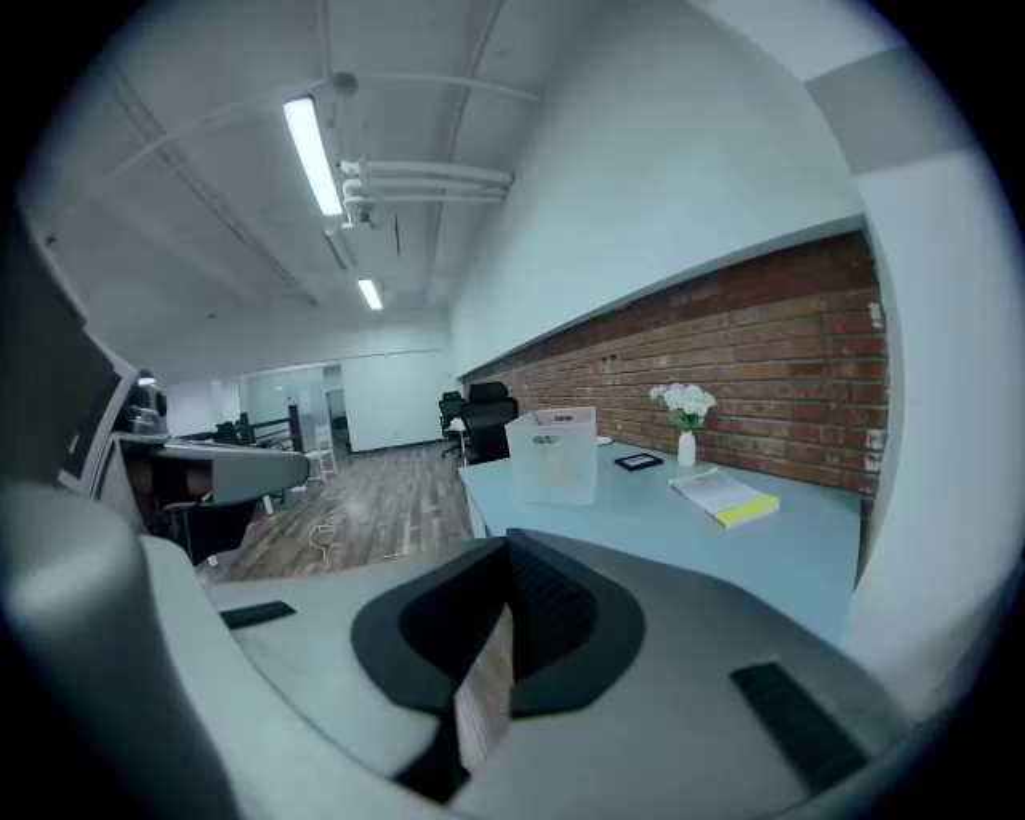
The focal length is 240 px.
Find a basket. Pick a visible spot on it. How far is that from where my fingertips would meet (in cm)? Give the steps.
Where the fingertips would meet: at (495, 520), depth: about 10.7 cm
Basket: at (556, 457), depth: about 62.0 cm
Ahead = object depth - fingertip depth = 62.0 - 10.7 = 51.3 cm
Right of the fingertips: about 12.7 cm
Down from the fingertips: about 8.0 cm
Distance = sqrt(ahead^2 + right^2 + down^2) = sqrt(51.3^2 + 12.7^2 + 8.0^2) = 53.5 cm
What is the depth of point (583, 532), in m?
0.49
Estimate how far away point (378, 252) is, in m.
2.58
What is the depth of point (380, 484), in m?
2.84
